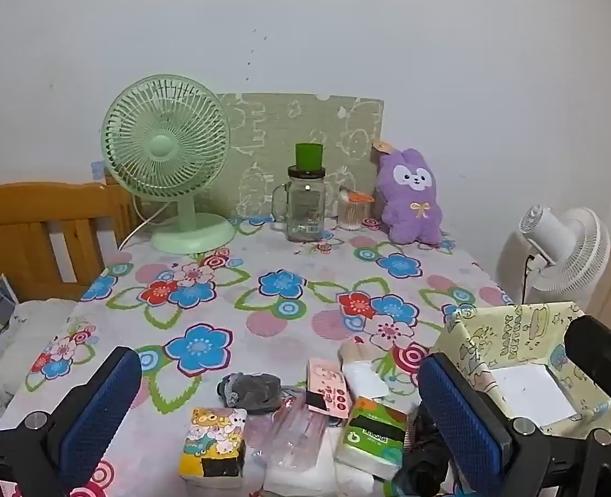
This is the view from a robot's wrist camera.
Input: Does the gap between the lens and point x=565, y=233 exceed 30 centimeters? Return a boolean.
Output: true
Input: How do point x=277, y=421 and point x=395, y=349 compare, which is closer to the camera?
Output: point x=277, y=421
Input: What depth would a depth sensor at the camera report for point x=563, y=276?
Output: 66.6 centimeters
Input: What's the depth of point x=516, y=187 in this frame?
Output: 81.0 centimeters
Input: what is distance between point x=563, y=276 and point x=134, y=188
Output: 98.0 centimeters
